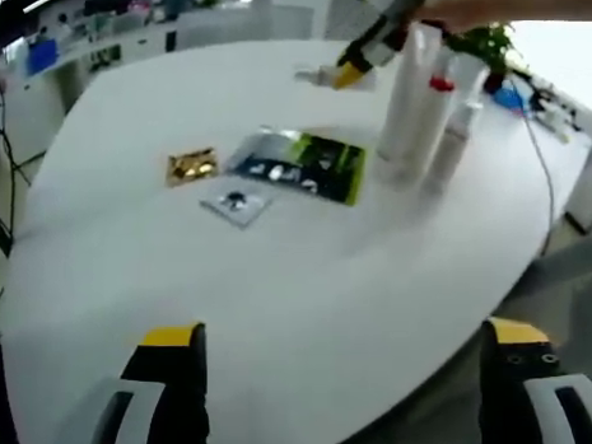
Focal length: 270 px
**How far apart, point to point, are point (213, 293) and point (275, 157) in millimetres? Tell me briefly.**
Somewhere around 187 mm.

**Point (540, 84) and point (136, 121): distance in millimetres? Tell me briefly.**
About 1780 mm apart.

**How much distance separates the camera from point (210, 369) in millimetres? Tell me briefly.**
Depth: 160 mm.

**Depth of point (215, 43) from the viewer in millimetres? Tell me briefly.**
999 mm from the camera.

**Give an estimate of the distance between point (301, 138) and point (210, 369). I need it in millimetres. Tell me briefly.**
Straight line: 302 mm.

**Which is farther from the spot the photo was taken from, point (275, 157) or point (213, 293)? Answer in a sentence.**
Point (275, 157) is further.

